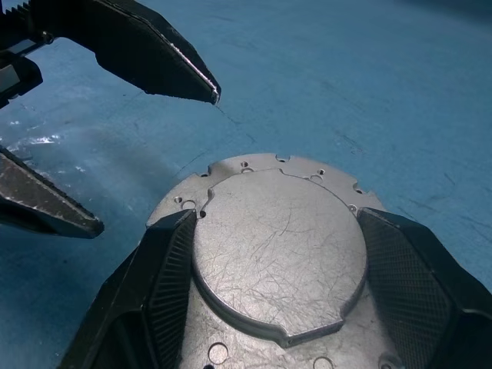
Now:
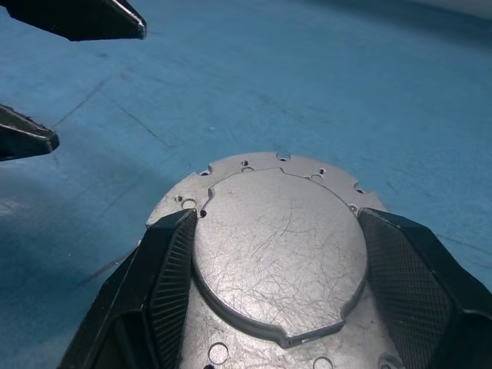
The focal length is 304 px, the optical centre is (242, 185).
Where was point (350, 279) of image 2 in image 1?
moved
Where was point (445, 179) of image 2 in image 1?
out of view
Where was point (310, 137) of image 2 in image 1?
[369, 124]
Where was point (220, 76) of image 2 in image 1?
[284, 62]
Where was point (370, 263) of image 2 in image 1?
on the gripper
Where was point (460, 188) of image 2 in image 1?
out of view
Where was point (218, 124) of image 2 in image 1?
[281, 108]
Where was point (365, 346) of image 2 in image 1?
moved
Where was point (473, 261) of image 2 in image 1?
out of view
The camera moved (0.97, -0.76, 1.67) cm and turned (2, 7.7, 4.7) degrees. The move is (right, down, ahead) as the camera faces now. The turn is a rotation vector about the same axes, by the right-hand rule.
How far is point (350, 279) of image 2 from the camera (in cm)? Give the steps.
In image 1: it moved, so can't triangulate
Estimated depth ≈ 8.8 cm
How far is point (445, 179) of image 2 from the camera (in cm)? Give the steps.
In image 1: out of view, so can't triangulate
Estimated depth ≈ 17.1 cm
